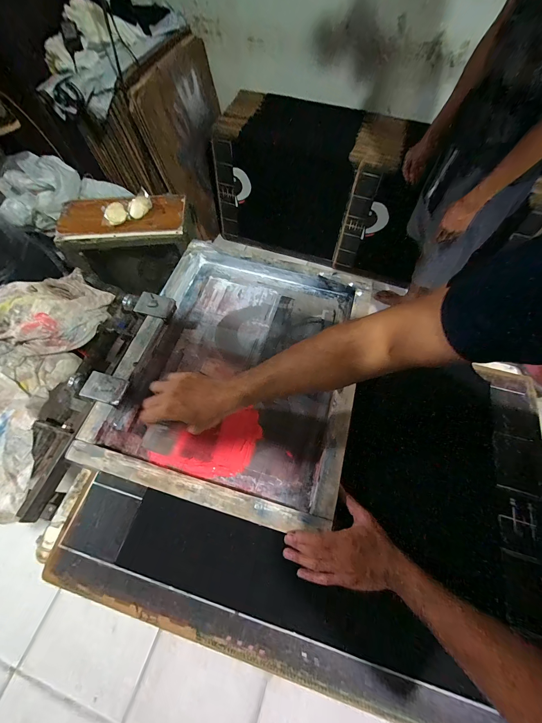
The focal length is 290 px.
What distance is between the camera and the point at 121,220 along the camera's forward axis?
3.558ft

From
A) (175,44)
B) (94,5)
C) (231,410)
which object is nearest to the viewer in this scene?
(231,410)

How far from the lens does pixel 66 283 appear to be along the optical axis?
63.2 centimetres

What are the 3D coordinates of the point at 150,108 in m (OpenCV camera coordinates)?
(-0.499, -1.047, 1.194)

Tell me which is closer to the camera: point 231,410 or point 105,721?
point 231,410

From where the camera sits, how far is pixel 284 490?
51.3 centimetres

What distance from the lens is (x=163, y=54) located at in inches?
47.11

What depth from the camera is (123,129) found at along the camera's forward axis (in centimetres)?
119.3

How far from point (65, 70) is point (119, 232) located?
0.627 metres

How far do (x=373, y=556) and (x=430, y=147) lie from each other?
1.249 meters

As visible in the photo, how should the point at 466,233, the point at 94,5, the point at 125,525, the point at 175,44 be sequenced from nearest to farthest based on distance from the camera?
the point at 125,525 → the point at 466,233 → the point at 94,5 → the point at 175,44

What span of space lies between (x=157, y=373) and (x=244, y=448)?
0.810ft

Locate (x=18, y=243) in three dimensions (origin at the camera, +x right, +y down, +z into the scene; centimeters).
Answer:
(-95.0, -44.2, 108.4)

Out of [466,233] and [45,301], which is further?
[466,233]

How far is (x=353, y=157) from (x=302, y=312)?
98.1 cm

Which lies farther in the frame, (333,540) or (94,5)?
(94,5)

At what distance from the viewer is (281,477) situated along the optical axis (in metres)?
0.522

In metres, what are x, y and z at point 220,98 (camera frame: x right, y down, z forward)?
(-0.304, -1.594, 1.749)

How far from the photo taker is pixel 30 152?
1273mm

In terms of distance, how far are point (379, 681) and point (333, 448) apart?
317 mm

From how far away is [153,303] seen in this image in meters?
0.640

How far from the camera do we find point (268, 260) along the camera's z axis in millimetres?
720

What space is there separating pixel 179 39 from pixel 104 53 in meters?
0.351
